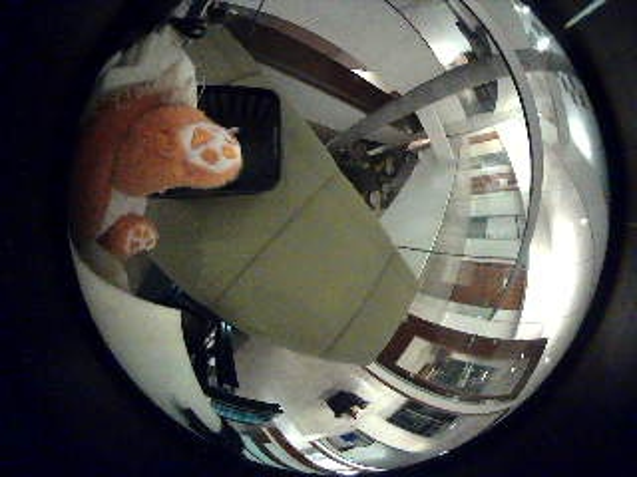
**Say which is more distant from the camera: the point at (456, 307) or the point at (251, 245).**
The point at (456, 307) is further.

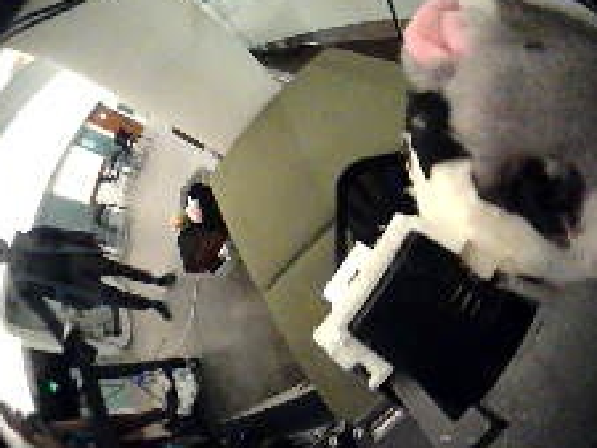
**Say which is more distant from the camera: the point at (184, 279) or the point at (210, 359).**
The point at (184, 279) is further.

